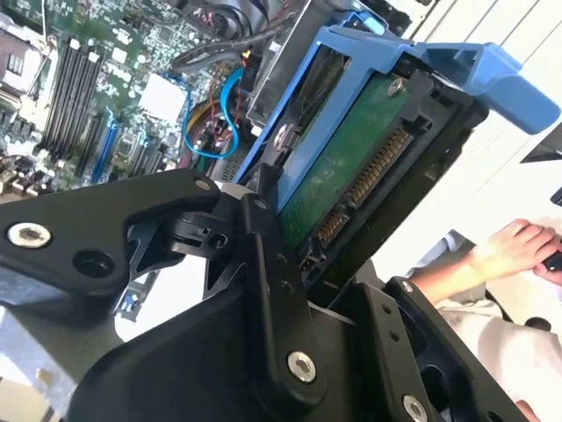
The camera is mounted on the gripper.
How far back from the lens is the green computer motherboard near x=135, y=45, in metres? 0.378 metres.
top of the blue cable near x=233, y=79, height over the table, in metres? 0.113 metres.
